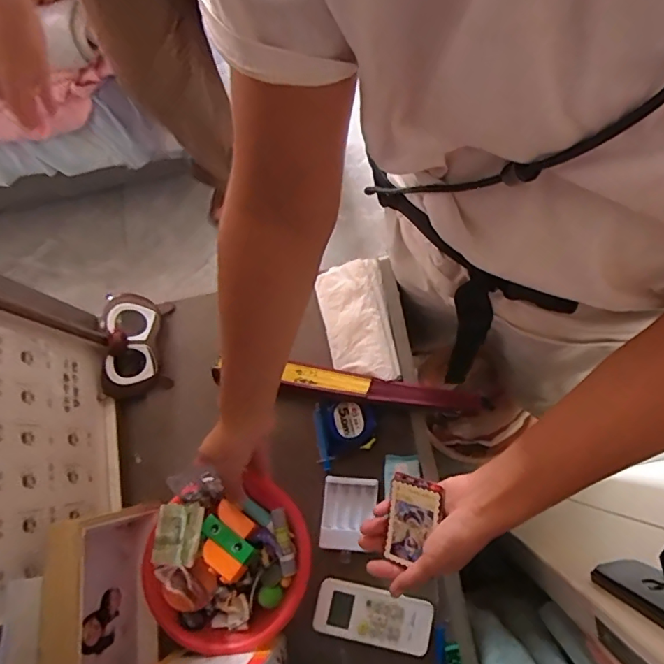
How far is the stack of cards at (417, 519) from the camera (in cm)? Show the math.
Edges: (414, 476), (404, 567)
True span ~ 8.5 cm
Span in pixels = sqrt((414 - 404)**2 + (567 - 476)**2) = 92 px
Focal length ~ 500 px
Depth = focal length * true span / span in pixels = 500 * 8.5 / 92 = 46.2 cm
